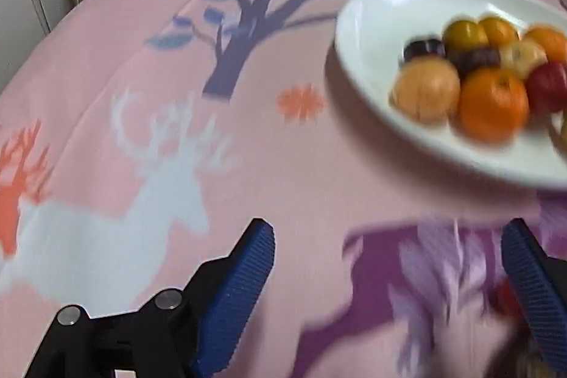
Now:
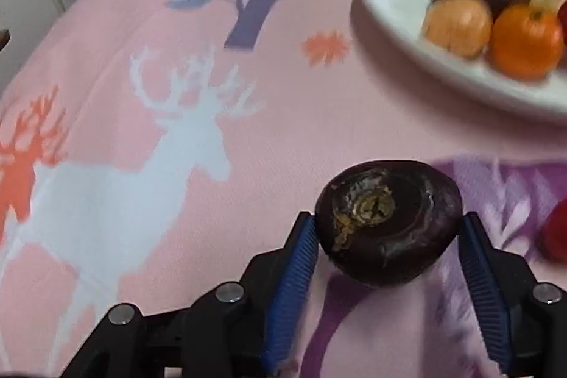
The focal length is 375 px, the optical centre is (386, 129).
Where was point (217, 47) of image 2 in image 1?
[195, 94]
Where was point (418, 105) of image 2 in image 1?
[386, 166]
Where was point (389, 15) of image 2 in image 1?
[361, 74]
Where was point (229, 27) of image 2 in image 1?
[208, 73]
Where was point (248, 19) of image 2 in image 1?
[226, 65]
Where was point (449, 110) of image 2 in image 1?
[415, 171]
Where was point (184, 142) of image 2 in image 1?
[164, 193]
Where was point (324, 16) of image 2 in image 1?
[300, 68]
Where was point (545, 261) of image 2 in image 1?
[498, 315]
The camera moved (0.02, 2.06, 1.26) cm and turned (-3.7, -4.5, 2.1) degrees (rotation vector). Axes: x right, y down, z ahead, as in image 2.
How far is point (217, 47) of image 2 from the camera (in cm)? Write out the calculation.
Match in image 1: (195, 94)
Lens distortion: too large to triangulate
Estimated depth ~ 23.5 cm
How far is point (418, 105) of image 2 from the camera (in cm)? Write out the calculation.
Match in image 1: (386, 166)
Lens distortion: small
Corrected for the turn = (386, 166) rotated by (3.7, 4.5, -2.1) degrees = (416, 141)
Disparity in y = 141 - 105 = 36 px
Pixels from centre = 141 - 129 = 12 px
Depth = (focal length * move down - pixels from centre * move ahead) / disparity = (375 * 2.06 - 12 * 1.26) / 36 = (772.5 - 15.12) / 36 = 757.38 / 36 = 21.0 cm
